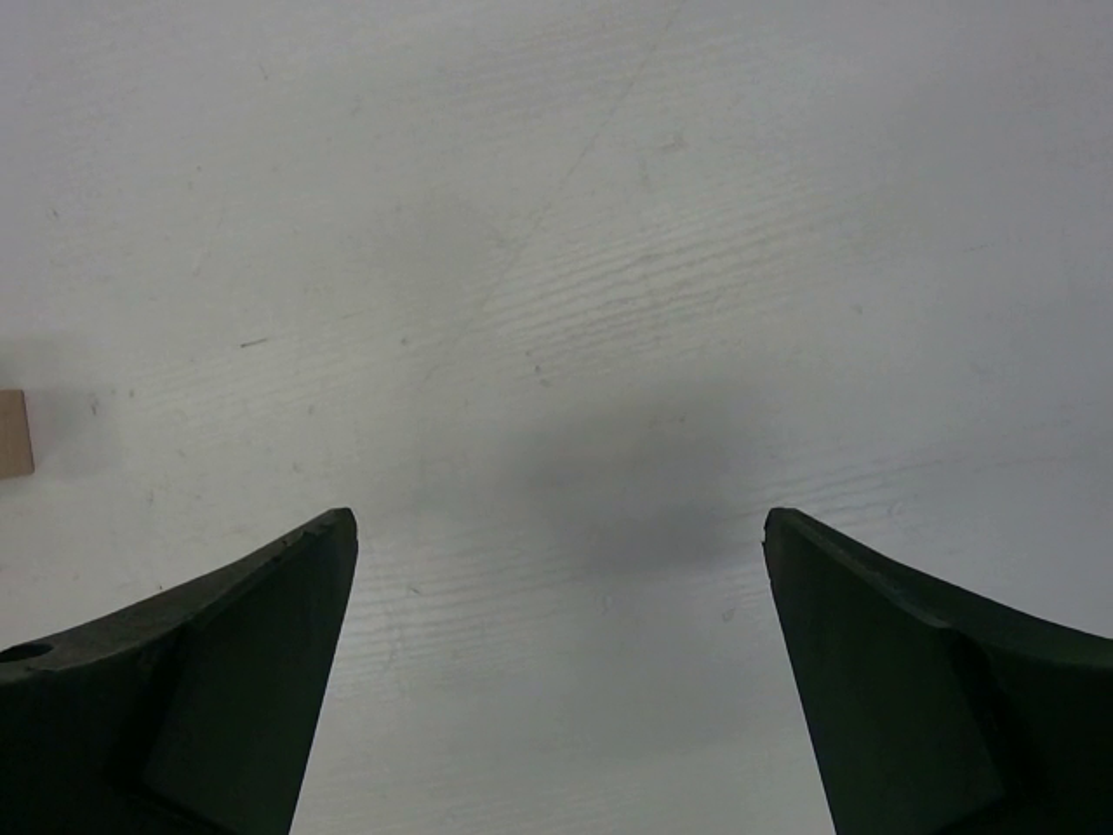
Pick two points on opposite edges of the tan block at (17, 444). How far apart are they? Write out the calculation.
Physical span: about 2.9 cm
Edges: (17, 390), (17, 475)
Apparent span = 475 - 390 = 85 px
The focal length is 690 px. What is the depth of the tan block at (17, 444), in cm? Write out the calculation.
Distance from the camera = focal length * physical span / apparent span = 690 * 2.9 / 85 = 23.5 cm
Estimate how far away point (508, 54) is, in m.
0.206
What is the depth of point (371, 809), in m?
0.233
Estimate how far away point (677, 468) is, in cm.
21.2
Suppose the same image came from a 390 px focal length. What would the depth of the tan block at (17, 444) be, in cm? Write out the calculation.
Distance from the camera = focal length * physical span / apparent span = 390 * 2.9 / 85 = 13.3 cm
